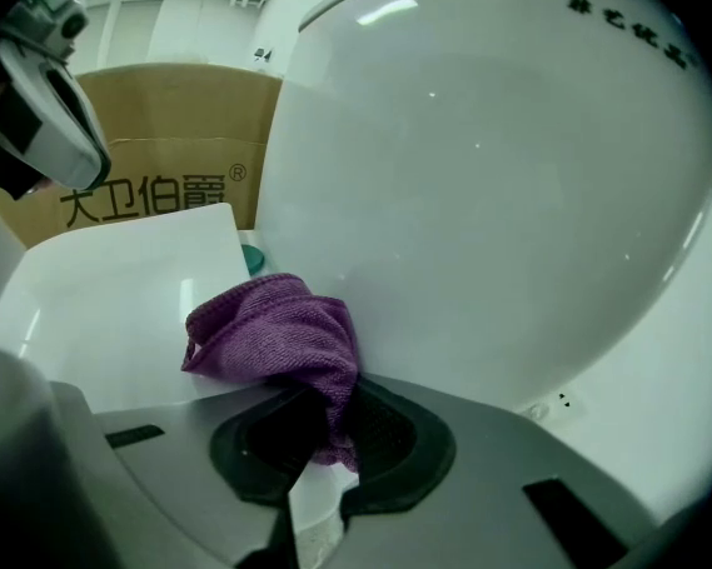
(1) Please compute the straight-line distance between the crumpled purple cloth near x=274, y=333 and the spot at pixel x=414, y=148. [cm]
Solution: 11.1cm
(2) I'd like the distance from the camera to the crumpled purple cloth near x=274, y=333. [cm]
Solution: 9.3cm
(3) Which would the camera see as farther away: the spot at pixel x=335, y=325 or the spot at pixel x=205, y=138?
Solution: The spot at pixel x=205, y=138
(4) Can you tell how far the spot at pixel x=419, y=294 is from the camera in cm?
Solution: 8.0cm
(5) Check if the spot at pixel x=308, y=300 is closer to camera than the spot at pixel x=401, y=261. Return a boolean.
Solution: False
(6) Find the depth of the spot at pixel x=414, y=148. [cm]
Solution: 6.8cm
